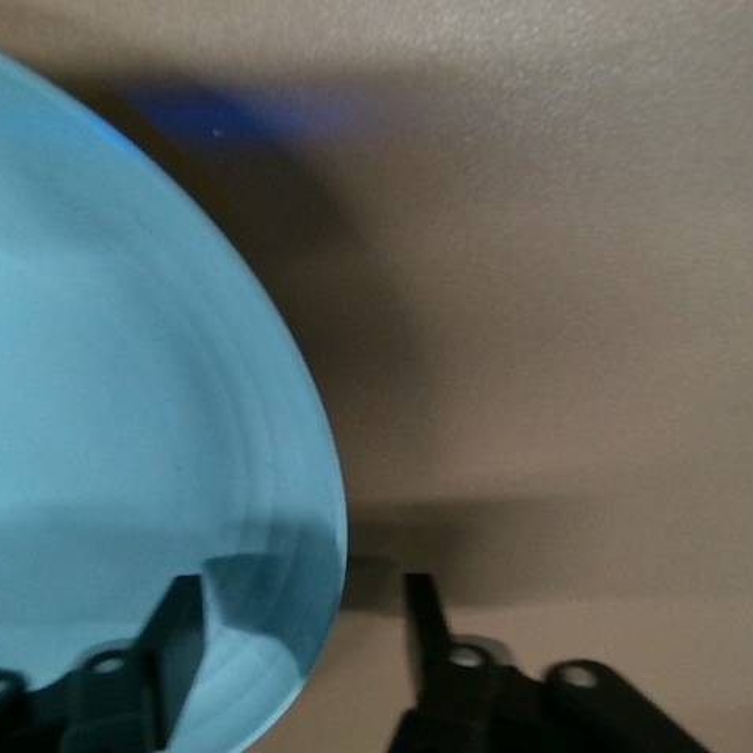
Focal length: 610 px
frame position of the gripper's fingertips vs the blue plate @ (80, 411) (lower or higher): Lower
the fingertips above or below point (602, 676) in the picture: Above
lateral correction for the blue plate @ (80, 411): Left
